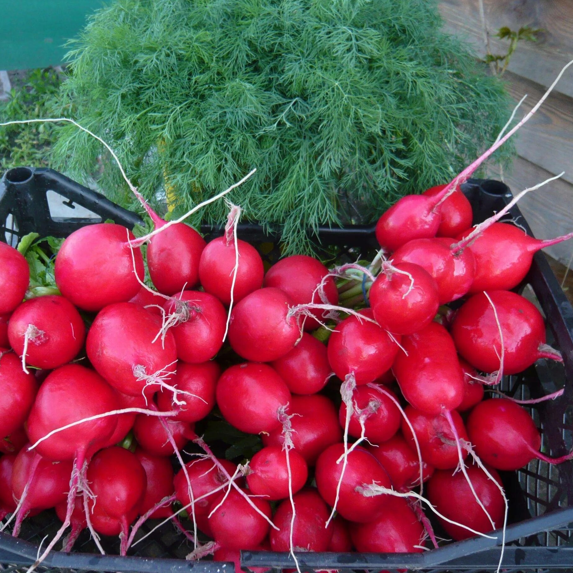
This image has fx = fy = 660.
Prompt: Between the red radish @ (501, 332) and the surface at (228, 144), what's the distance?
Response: 17 cm

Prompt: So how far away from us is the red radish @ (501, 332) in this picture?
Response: The camera is 30 cm from the red radish @ (501, 332).

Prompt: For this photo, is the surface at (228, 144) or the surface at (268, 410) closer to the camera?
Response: The surface at (268, 410) is closer to the camera.

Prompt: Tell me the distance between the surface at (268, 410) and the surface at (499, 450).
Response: Best guess: 11 cm.

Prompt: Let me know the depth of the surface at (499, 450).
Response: Depth: 31 cm.

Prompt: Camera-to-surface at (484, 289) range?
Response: Depth: 33 cm.

